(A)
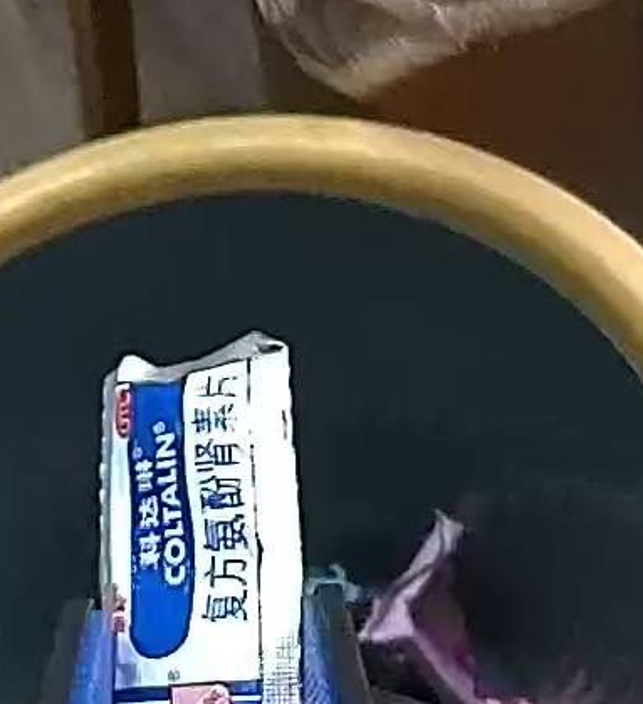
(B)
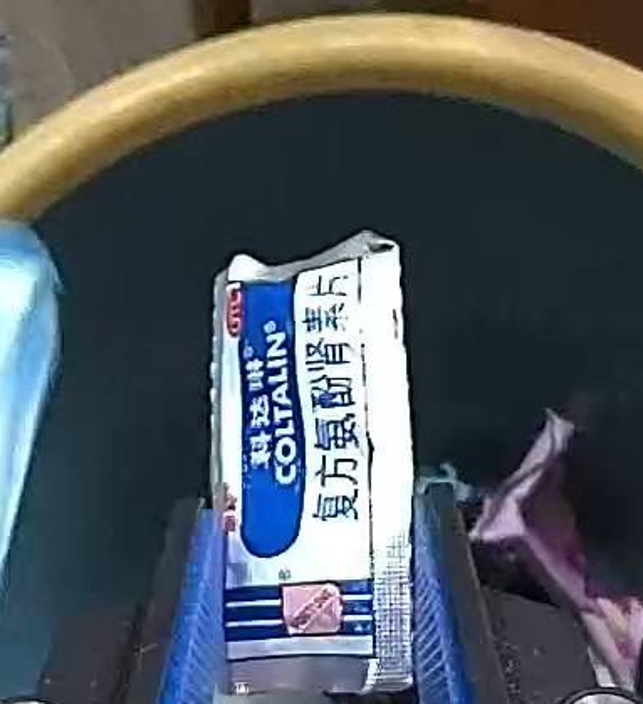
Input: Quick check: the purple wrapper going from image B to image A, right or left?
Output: Left
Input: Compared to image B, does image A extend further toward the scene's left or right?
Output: Right
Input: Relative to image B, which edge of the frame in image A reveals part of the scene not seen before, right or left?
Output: Right
